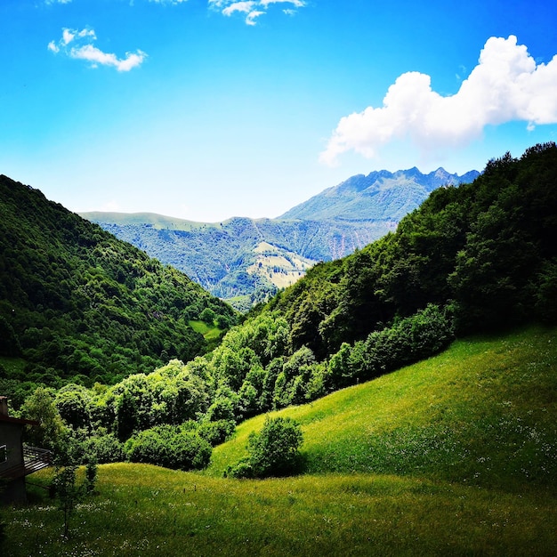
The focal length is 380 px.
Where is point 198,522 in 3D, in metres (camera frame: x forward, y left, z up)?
(22.20, 4.69, -14.39)

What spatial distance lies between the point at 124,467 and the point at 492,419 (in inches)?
1465

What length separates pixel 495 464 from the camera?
28219mm

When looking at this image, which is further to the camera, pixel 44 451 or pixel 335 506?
pixel 44 451

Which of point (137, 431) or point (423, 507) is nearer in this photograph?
point (423, 507)

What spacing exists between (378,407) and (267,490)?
18.3 metres

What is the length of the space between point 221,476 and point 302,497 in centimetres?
1744

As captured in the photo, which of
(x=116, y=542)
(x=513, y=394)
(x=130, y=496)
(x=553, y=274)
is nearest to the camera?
(x=116, y=542)

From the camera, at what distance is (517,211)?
4741 cm

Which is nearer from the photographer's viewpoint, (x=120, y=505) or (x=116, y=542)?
(x=116, y=542)

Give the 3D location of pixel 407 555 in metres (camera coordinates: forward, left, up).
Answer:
(17.86, -6.14, -13.14)

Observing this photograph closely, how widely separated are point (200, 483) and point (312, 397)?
29.7 m

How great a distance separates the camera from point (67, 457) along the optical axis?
36594mm

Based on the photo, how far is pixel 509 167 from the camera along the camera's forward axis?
56406mm

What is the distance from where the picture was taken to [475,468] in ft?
94.0

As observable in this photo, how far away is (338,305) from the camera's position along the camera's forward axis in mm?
70750

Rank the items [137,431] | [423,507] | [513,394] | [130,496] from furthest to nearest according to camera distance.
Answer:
[137,431] → [513,394] → [130,496] → [423,507]

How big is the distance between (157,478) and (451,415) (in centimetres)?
2826

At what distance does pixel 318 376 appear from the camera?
205 ft

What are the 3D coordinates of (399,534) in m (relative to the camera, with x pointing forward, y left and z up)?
(20.03, -6.41, -13.60)

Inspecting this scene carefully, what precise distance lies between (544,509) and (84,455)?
47.2 m

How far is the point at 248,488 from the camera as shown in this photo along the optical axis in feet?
104

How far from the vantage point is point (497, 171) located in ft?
190
